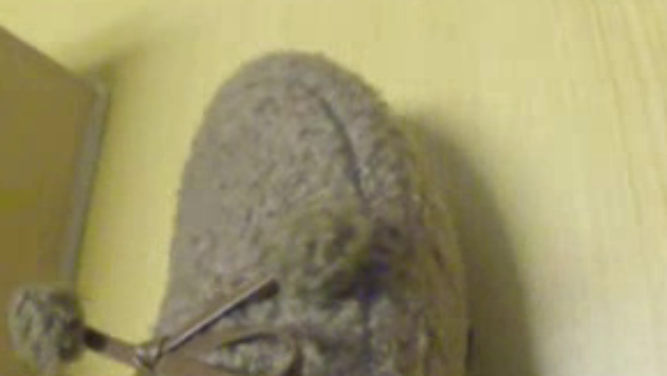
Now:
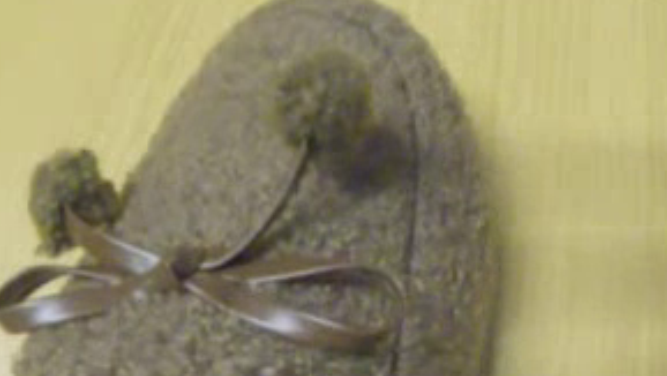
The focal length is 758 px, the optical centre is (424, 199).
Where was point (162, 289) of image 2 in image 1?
moved
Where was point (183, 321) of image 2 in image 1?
moved
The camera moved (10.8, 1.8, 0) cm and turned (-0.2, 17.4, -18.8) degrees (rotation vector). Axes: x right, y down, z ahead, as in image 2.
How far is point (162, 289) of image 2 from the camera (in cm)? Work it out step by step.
Match in image 1: it moved, so can't triangulate
Depth by eye ≈ 14.2 cm
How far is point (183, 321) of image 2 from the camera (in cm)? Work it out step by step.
Match in image 1: it moved, so can't triangulate
Depth by eye ≈ 13.9 cm
